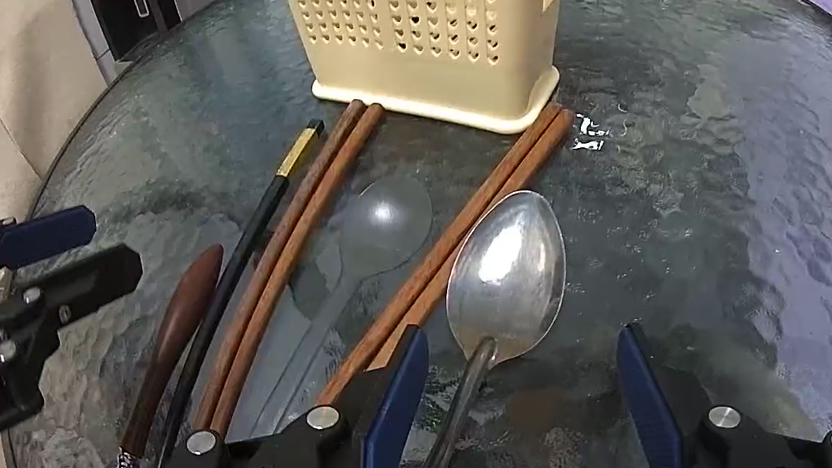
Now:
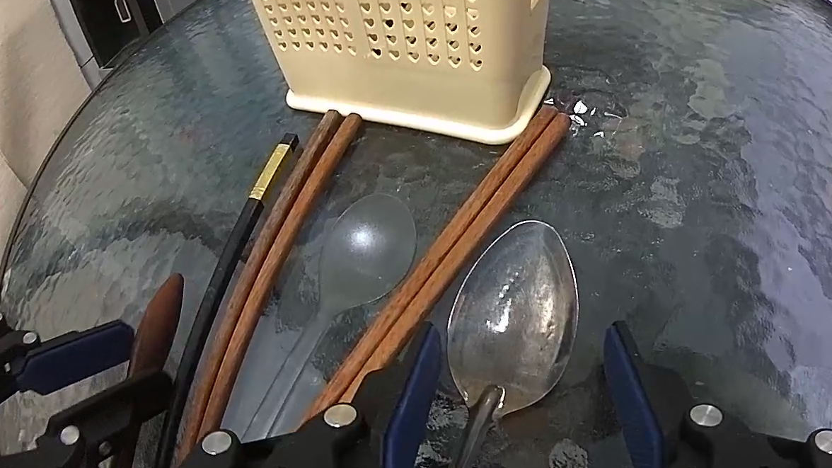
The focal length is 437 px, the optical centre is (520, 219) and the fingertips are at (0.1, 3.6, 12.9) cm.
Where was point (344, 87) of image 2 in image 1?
[369, 78]
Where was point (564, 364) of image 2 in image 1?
[554, 315]
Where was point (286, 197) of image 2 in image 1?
[314, 175]
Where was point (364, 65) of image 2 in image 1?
[389, 58]
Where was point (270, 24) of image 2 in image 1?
[302, 18]
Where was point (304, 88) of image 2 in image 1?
[330, 78]
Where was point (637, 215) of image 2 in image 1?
[636, 199]
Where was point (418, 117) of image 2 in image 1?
[437, 108]
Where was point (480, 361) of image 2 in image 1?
[478, 314]
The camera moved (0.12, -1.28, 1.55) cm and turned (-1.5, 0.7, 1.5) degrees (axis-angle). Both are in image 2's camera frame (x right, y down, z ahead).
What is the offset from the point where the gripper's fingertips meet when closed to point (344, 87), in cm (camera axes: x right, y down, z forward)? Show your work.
Match in image 1: (369, 78)
Lens distortion: noticeable, but triangulation still works here
With the camera's turn undone = (369, 78) rotated by (1.5, -0.7, -1.5) degrees = (358, 69)
Parallax in y = 69 - 87 = -18 px
Pixels from centre = 69 - 219 = -150 px
Depth = (focal length × move down - pixels from centre × move ahead) / parallax = (437 × (-1.28) - (-150) × 1.55) / (-18) = (-559.36 - (-232.5)) / (-18) = -326.86 / (-18) = 18.2 cm
Right of the camera ≈ -8.0 cm
Down from the camera ≈ -6.1 cm
From the fingertips = (right, down, depth) - fingertips = (-8.0, -6.1, 18.2) - (0.1, 3.6, 12.9) = (-8.1, -9.7, 5.3) cm
Would closing now pinch that exact spot? no
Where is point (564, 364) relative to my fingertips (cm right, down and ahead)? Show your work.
Match in image 1: (554, 315)
Lens distortion: too large to triangulate
Depth ≈ 12.5 cm
Right of the camera ≈ 1.3 cm
Down from the camera ≈ 4.3 cm
From the fingertips = (right, down, depth) - fingertips = (1.3, 4.3, 12.5) - (0.1, 3.6, 12.9) = (1.2, 0.7, -0.4) cm
Would closing now pinch that exact spot? yes
